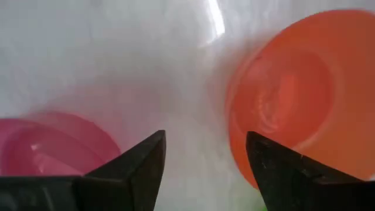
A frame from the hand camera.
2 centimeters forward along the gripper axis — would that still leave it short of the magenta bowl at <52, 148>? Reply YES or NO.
YES.

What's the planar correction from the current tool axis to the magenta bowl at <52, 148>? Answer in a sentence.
Adjust 12.0 centimeters left and 2.9 centimeters down.

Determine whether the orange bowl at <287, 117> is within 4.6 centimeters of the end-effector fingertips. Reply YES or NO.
NO.

